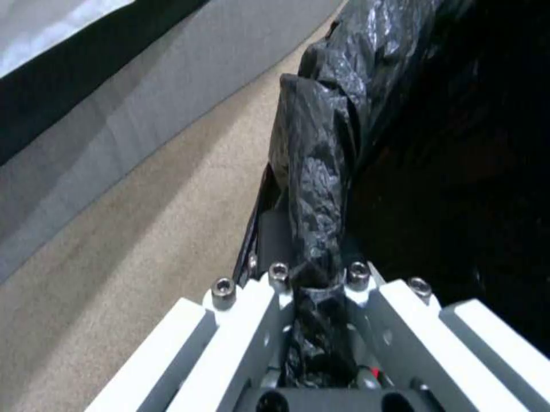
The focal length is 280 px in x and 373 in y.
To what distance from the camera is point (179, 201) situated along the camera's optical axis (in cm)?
51.8

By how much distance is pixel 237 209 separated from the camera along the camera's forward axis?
0.52 metres

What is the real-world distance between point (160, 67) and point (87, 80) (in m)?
0.16

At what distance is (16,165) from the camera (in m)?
0.37

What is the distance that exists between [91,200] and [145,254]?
0.436 feet

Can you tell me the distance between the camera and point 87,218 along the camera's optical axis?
48.8 centimetres

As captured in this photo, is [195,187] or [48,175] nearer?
[48,175]

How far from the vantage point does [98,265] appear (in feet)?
1.48

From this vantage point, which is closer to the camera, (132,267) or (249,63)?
(132,267)

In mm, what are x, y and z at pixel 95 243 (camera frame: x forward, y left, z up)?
(469, 305, -49)

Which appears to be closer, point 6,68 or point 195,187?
point 6,68

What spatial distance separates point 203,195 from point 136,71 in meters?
0.19

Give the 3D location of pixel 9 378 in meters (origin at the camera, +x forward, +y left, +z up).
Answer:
(0.374, 0.360, -0.176)

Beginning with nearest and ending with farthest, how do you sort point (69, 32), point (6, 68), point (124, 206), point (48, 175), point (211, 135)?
point (6, 68) < point (69, 32) < point (48, 175) < point (124, 206) < point (211, 135)

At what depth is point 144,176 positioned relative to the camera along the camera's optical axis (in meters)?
0.54

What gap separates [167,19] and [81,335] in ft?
1.23

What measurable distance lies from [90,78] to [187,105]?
9.15 inches

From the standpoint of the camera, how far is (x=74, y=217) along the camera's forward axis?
19.07 inches

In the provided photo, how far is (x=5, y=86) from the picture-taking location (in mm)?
256

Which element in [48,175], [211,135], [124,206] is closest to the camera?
[48,175]

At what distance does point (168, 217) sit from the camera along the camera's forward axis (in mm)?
500

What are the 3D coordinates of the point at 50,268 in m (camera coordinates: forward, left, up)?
(0.445, 0.364, -0.076)
